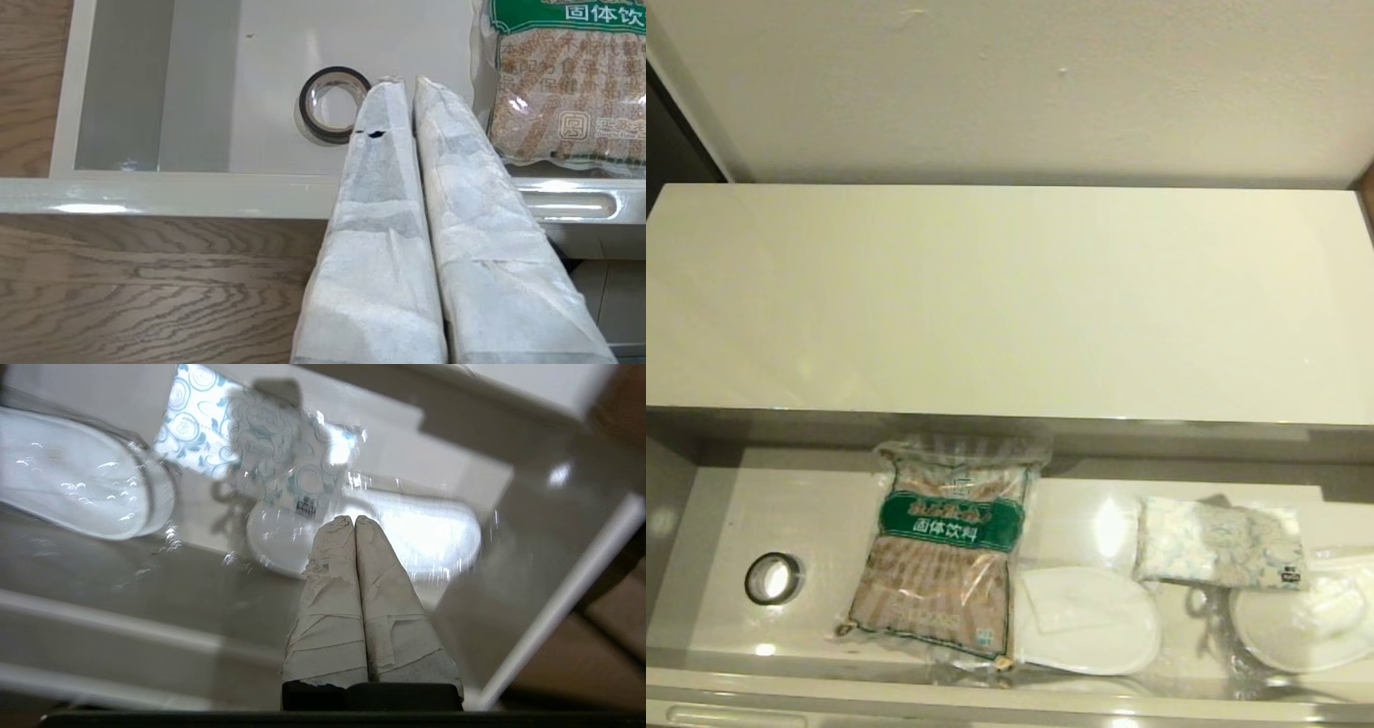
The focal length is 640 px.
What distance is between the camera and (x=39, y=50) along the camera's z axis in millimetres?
1049

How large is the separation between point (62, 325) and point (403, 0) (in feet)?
2.292

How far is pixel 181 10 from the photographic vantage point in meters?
0.596

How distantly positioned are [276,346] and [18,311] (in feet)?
1.254

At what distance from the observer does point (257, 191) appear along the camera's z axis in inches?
13.01

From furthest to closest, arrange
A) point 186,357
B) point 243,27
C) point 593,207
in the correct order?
point 186,357, point 243,27, point 593,207

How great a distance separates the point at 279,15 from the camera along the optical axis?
23.15 inches

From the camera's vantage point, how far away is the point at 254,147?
56.2cm

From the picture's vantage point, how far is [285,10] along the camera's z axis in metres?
0.589

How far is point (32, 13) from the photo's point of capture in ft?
3.492

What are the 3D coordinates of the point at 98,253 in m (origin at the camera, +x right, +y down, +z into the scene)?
(-0.327, 0.103, 0.962)

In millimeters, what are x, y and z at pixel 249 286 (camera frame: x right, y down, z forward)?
(-105, 150, 949)

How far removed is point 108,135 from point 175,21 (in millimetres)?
180

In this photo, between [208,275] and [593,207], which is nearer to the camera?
[593,207]

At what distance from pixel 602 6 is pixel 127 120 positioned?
0.399m

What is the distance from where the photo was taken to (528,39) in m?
0.515

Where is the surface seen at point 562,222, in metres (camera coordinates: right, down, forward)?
(0.127, 0.021, 0.332)

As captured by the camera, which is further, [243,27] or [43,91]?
[43,91]

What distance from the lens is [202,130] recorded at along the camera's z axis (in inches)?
22.39

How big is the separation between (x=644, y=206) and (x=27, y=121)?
950mm

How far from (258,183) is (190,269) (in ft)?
2.165

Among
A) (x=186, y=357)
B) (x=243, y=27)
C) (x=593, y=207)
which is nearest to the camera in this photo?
(x=593, y=207)

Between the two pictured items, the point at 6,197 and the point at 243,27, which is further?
the point at 243,27
